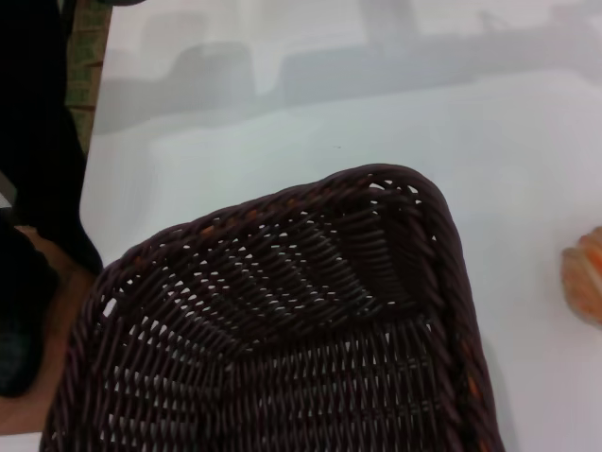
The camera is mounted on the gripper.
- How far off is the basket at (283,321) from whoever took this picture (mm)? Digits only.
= 370
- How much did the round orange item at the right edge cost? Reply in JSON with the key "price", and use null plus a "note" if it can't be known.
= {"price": null, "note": "The price can't be told from the photo."}
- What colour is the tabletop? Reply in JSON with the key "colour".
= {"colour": "white"}
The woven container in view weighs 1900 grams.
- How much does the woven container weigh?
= The woven container weighs 1900 grams.
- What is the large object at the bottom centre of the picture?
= A woven basket
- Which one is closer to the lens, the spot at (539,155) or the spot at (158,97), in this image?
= spot at (539,155)
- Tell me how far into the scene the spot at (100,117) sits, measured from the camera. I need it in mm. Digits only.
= 481
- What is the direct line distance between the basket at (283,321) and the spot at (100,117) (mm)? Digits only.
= 244
